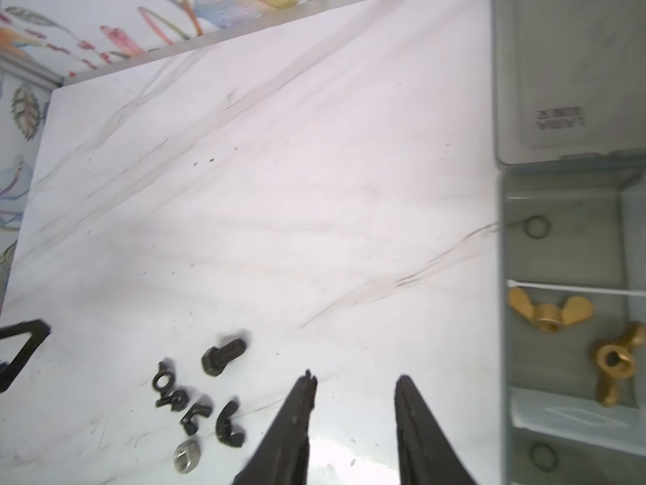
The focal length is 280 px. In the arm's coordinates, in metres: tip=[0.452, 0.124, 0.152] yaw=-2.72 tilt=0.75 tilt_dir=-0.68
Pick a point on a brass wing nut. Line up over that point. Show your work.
Brass wing nut: pixel (548, 317)
Spot straight below the gripper: (416, 332)
Error right in the image ≈ 0.085 m
Error up in the image ≈ 0.016 m
Image right, in the arm's axes = (cos(yaw), sin(yaw)) = (cos(-2.72), sin(-2.72)) = (-0.912, -0.409)
Image up, in the arm's axes = (-sin(yaw), cos(yaw)) = (0.409, -0.912)
Move = error right × image right + error up × image up = 0.085 × (-0.912, -0.409) + 0.016 × (0.409, -0.912) = (-0.071, -0.049) m
Goal = tip + move = (0.452, 0.124) + (-0.071, -0.049) = (0.381, 0.075) m
Distance to move = √((-0.071)² + (-0.049)²) = 0.086 m
Already lined up (within 0.02 m)? 0.086 ≥ 0.02, so no
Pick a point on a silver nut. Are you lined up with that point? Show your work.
Silver nut: pixel (186, 455)
Spot straight below the gripper: (416, 332)
Error right in the image ≈ -0.237 m
Error up in the image ≈ -0.124 m
Image right, in the arm's axes = (cos(yaw), sin(yaw)) = (cos(-2.72), sin(-2.72)) = (-0.912, -0.409)
Image up, in the arm's axes = (-sin(yaw), cos(yaw)) = (0.409, -0.912)
Move = error right × image right + error up × image up = -0.237 × (-0.912, -0.409) + (-0.124) × (0.409, -0.912) = (0.165, 0.210) m
Goal = tip + move = (0.452, 0.124) + (0.165, 0.210) = (0.617, 0.334) m
Distance to move = √(0.165² + 0.210²) = 0.267 m
Lined up (within 0.02 m)? 0.267 ≥ 0.02, so no
